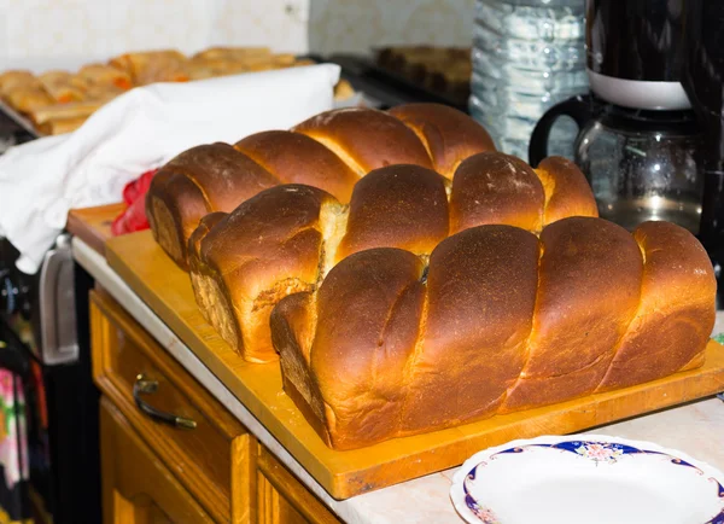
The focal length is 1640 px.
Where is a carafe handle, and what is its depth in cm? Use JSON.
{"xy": [549, 121], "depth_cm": 142.2}
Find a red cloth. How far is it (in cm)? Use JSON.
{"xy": [134, 205], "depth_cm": 146.1}
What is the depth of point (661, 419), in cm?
119.2
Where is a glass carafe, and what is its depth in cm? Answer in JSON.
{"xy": [634, 161], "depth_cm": 137.2}
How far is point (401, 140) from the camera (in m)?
1.380
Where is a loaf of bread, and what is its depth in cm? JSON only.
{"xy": [491, 326], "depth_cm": 111.2}
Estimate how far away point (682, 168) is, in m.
1.363
